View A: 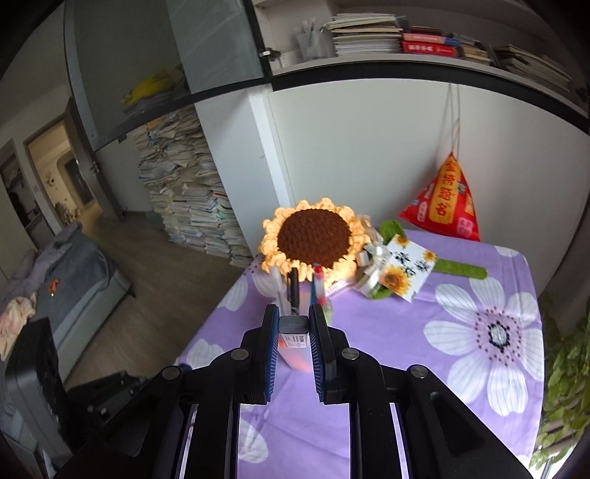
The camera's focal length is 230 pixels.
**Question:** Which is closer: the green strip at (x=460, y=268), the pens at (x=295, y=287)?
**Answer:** Should be the pens.

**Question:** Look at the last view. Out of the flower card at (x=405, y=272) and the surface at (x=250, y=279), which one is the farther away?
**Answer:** the surface at (x=250, y=279)

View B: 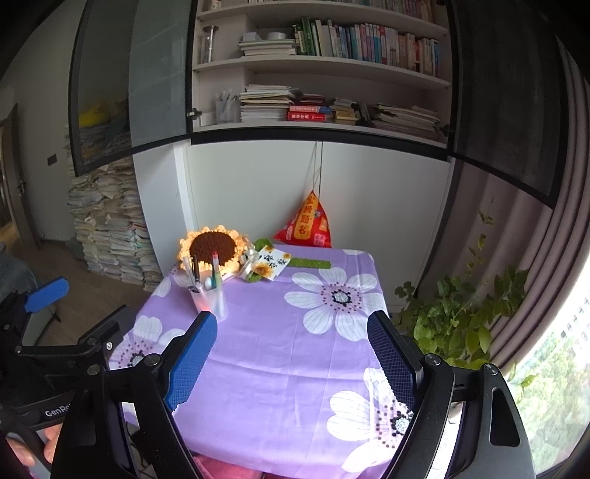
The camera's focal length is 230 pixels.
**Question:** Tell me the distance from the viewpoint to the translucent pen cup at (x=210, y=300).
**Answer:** 41.5 centimeters or so.

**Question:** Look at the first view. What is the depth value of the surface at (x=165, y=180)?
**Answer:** I'd say 113.2 centimeters.

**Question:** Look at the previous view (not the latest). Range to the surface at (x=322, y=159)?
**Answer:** Maybe 63.2 centimeters.

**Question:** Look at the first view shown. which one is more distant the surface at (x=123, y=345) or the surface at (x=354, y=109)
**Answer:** That would be the surface at (x=123, y=345).

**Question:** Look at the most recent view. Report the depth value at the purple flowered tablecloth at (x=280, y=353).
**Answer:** About 39.7 centimeters from the camera.

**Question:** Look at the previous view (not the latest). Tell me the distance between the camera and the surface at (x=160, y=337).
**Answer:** It's 97.7 centimeters away.

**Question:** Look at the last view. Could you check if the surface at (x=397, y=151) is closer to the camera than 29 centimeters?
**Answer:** no

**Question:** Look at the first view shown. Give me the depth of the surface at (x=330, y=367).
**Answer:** Its depth is about 7.4 centimeters.

